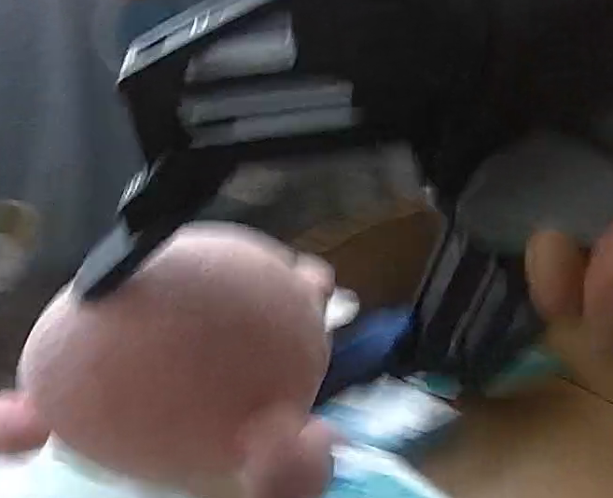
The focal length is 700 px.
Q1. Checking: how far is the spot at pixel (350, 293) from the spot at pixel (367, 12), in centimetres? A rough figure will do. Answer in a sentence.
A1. The Euclidean distance from the spot at pixel (350, 293) to the spot at pixel (367, 12) measures 38 cm.

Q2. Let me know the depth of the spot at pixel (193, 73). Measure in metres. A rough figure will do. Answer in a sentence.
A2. From the lens, the spot at pixel (193, 73) is about 0.16 m away.

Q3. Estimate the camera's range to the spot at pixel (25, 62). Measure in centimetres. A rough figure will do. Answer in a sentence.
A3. Measured from the camera, the spot at pixel (25, 62) is 125 cm away.

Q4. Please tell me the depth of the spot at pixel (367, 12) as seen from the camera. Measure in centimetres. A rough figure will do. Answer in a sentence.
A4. The spot at pixel (367, 12) is at a depth of 15 cm.

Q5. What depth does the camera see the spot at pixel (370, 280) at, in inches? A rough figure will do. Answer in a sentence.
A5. The range from the camera to the spot at pixel (370, 280) is 20 in.

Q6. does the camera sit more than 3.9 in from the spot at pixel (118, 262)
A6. yes

